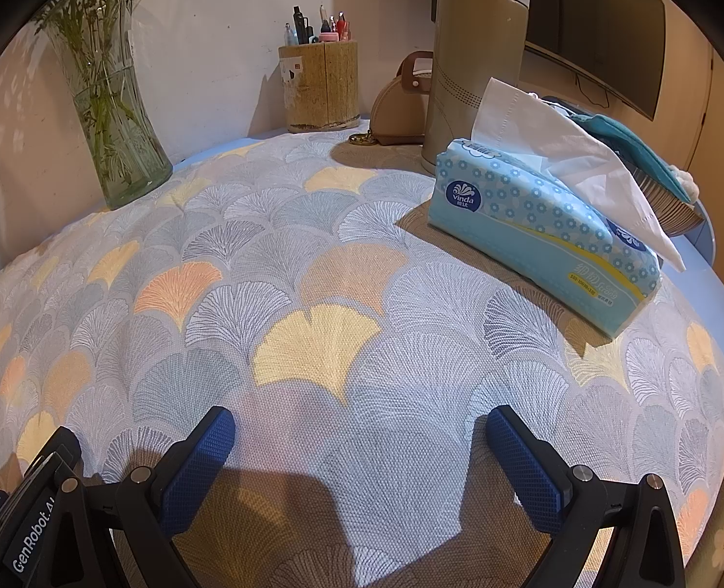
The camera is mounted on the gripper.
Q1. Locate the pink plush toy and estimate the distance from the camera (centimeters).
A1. not in frame

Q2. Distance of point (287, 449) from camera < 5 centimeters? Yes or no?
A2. no

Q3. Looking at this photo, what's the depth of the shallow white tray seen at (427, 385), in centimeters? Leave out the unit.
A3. not in this picture

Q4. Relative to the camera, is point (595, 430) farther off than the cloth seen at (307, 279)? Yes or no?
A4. no

